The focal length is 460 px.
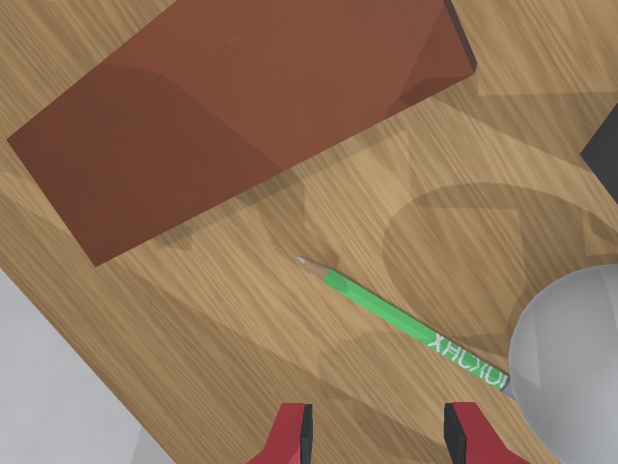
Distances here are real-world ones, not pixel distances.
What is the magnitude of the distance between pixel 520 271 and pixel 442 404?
0.075 m

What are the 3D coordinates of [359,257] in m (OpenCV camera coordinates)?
(0.021, 0.011, 0.188)

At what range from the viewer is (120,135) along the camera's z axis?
0.493 ft

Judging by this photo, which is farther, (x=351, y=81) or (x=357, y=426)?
(x=357, y=426)

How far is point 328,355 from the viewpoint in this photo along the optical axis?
0.702ft

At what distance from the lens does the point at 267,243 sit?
0.201 meters

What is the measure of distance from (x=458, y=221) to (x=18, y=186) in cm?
21.4

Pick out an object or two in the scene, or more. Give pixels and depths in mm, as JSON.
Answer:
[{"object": "block", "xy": [228, 105], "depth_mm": 133}, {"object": "pencil", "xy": [411, 327], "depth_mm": 184}]

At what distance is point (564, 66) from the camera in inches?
5.40

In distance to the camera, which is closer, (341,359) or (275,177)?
(275,177)

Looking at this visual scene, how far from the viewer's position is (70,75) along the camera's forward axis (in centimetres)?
20.2

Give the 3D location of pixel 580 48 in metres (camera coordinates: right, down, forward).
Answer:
(0.083, -0.056, 0.134)

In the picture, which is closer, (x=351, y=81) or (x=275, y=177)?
(x=351, y=81)

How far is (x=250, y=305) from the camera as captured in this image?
218 mm

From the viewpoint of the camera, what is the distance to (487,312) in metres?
0.178

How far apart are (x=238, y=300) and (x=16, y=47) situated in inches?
5.75

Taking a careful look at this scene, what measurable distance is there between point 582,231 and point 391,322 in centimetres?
7.9

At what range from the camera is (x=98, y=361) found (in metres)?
0.274
